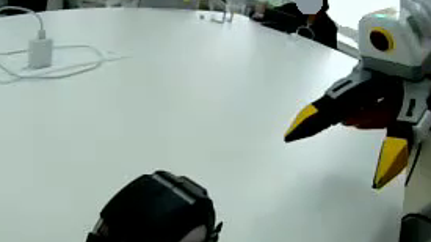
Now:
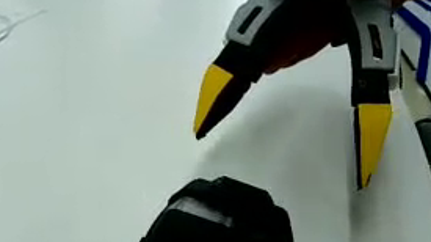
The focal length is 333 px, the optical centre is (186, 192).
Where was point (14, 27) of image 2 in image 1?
[107, 62]
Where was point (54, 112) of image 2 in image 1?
[116, 134]
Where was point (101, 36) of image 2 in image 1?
[170, 91]
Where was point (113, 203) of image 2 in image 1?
hidden
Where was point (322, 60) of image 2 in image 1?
[343, 152]
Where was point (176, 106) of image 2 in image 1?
[204, 156]
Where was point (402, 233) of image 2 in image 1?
out of view
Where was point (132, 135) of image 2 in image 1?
[165, 166]
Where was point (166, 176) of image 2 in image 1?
hidden
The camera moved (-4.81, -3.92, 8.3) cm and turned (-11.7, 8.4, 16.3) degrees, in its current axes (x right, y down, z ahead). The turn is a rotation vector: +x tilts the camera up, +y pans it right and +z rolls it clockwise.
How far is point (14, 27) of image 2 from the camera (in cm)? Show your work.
In image 1: (107, 62)
Lens distortion: too large to triangulate
Estimated depth: about 42.0 cm
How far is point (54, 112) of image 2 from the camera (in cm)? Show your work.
In image 1: (116, 134)
Lens distortion: too large to triangulate
Estimated depth: about 26.5 cm
